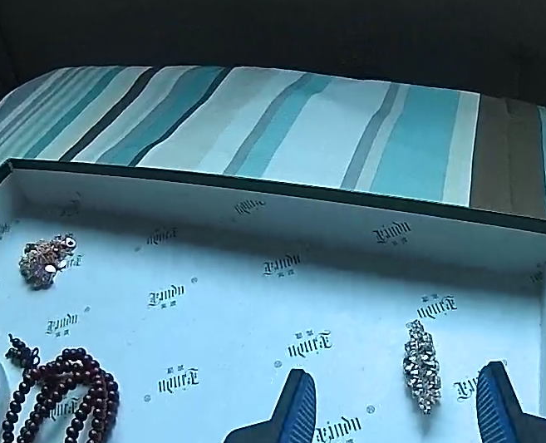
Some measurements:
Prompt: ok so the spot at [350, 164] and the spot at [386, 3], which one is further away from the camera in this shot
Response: the spot at [386, 3]

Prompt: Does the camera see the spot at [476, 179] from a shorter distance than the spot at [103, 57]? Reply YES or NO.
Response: YES

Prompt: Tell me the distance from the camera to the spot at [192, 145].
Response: approximately 0.346 m

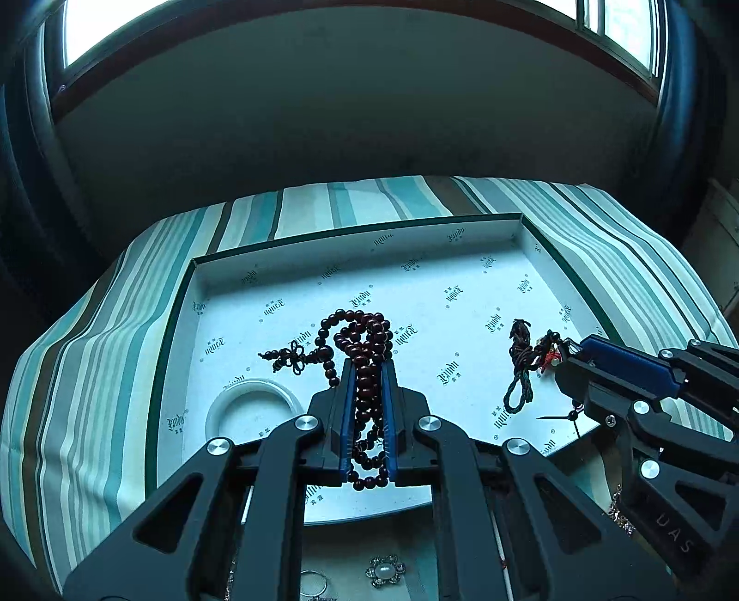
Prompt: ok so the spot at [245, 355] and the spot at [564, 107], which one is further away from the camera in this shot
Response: the spot at [564, 107]

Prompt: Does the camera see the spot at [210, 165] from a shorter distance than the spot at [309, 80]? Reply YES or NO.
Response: NO

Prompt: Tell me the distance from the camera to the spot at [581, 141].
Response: approximately 0.596 m

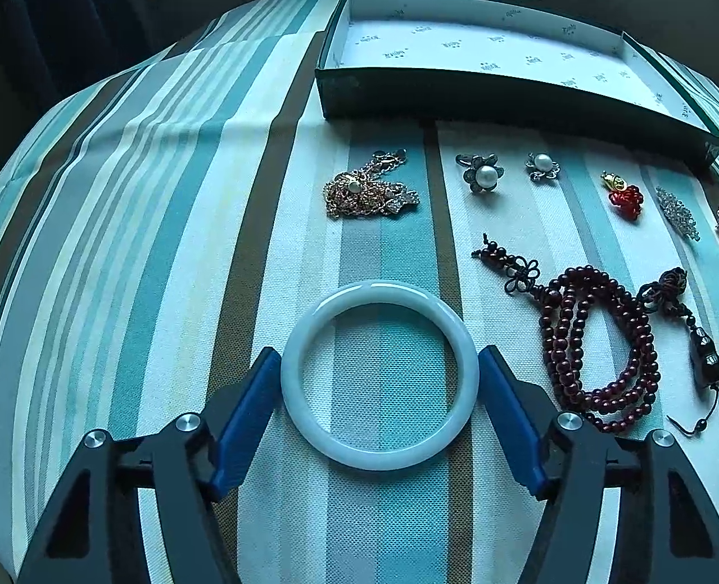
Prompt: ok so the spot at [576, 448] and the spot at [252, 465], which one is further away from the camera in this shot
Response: the spot at [252, 465]

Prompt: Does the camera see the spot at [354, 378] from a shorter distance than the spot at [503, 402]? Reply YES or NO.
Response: NO

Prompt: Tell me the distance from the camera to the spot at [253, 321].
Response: approximately 0.134 m

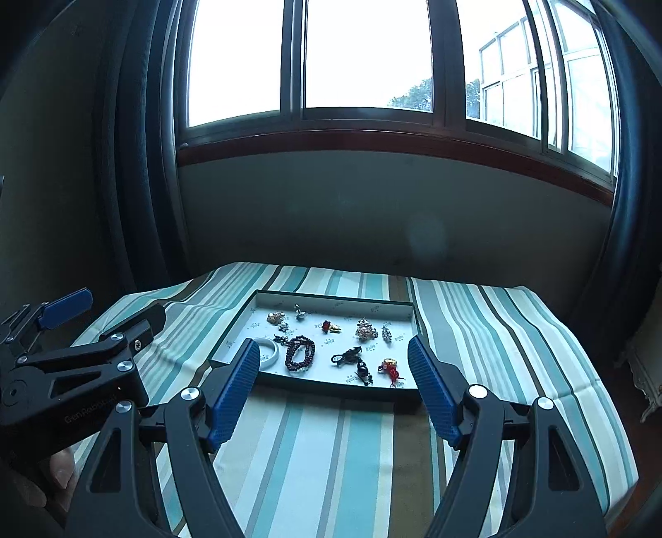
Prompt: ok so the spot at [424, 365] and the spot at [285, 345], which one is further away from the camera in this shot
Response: the spot at [285, 345]

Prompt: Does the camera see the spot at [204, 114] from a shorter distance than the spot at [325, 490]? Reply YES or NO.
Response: NO

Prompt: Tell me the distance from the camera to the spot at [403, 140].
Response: approximately 0.697 m

